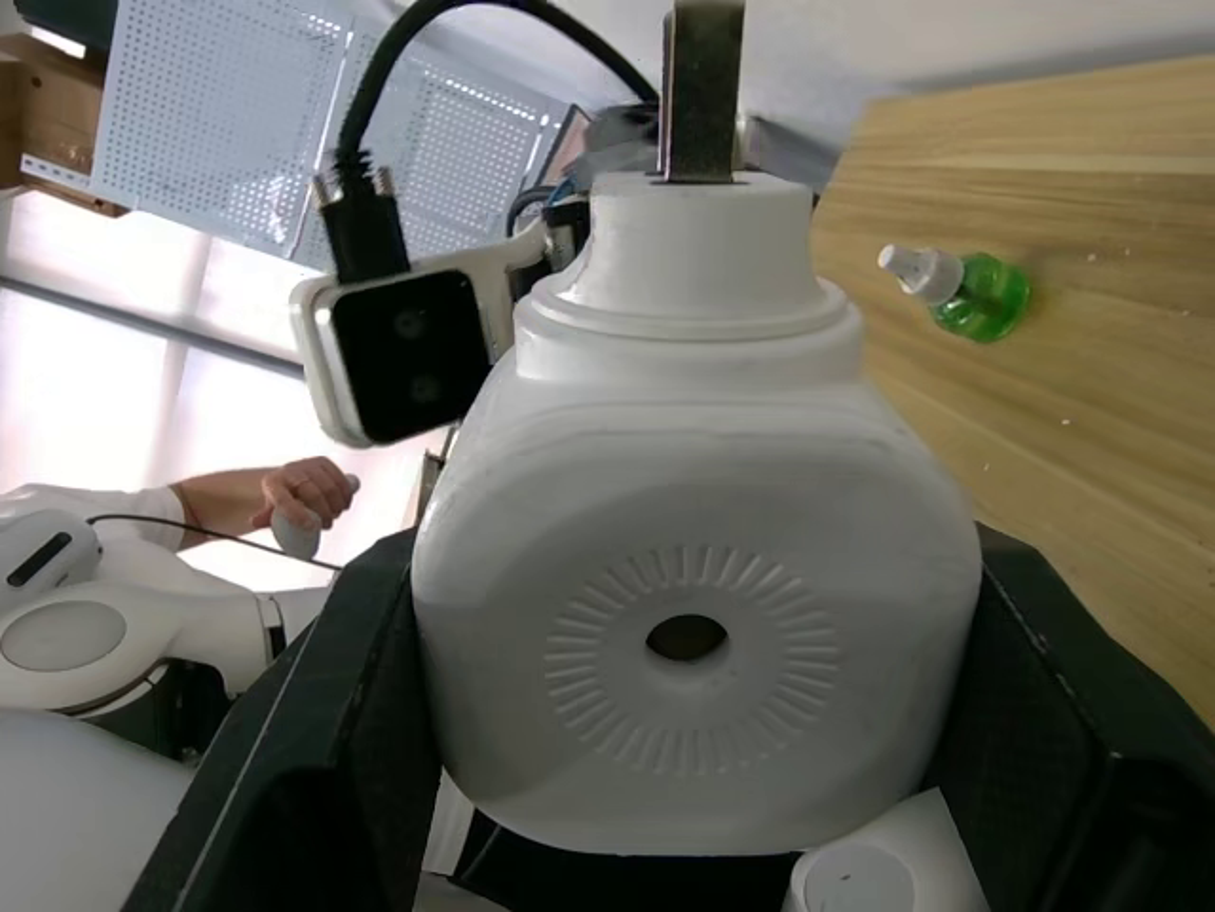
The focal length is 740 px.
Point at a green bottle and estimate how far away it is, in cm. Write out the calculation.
Position in the image: (976, 295)
Edges: (879, 261), (1024, 313)
Apparent span = √((1024 - 879)² + (313 - 261)²) = 154 px
Actual span ≈ 8.8 cm
Distance from the camera = focal length × actual span / apparent span = 740 × 8.8 / 154 = 42.3 cm
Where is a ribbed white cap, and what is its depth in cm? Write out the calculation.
Position in the image: (931, 274)
Edges: (884, 249), (957, 289)
Apparent span = √((957 - 884)² + (289 - 249)²) = 83 px
Actual span ≈ 4.5 cm
Distance from the camera = focal length × actual span / apparent span = 740 × 4.5 / 83 = 40.1 cm
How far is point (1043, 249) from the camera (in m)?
0.413
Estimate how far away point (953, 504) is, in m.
0.070
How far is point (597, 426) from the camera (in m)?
0.067
